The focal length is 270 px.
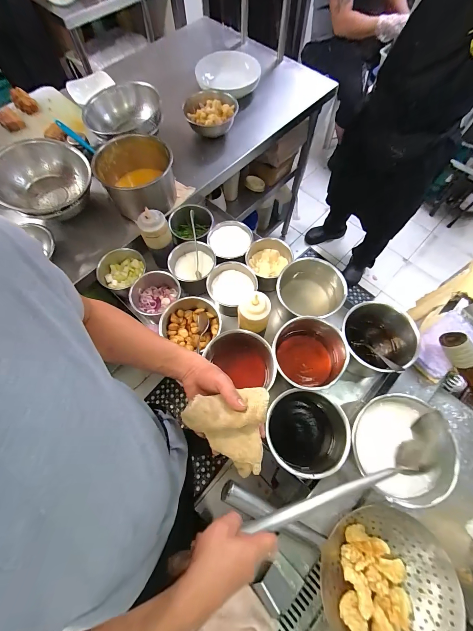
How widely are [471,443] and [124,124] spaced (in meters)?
1.21

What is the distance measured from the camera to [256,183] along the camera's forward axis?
1145mm

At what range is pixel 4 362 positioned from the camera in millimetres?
186

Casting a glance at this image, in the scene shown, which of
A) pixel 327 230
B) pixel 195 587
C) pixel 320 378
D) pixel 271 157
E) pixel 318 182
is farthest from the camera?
pixel 318 182

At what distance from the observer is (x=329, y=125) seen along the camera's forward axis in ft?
5.88

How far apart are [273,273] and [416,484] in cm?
53.1

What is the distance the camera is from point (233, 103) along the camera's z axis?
81.6 cm

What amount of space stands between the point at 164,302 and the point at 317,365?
407 millimetres

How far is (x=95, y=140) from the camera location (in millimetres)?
755

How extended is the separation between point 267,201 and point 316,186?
737 mm

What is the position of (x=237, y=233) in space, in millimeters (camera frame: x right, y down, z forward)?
(3, -222, 731)

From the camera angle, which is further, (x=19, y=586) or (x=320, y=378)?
(x=320, y=378)

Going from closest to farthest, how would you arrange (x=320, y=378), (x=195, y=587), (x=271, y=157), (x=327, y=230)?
1. (x=195, y=587)
2. (x=320, y=378)
3. (x=271, y=157)
4. (x=327, y=230)

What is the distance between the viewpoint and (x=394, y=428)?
1.782ft

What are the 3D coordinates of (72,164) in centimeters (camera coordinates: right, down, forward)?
(-43.7, -40.2, 72.0)

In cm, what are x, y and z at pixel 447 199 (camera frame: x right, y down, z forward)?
(126.9, -69.4, 161.8)

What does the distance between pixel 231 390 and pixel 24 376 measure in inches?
11.18

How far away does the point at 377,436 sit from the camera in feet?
1.79

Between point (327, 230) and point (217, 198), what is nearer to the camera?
point (217, 198)

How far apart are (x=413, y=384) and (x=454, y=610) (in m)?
0.38

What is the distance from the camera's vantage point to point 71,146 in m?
0.70

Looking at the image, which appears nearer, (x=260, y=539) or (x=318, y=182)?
(x=260, y=539)

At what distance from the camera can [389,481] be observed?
488 mm
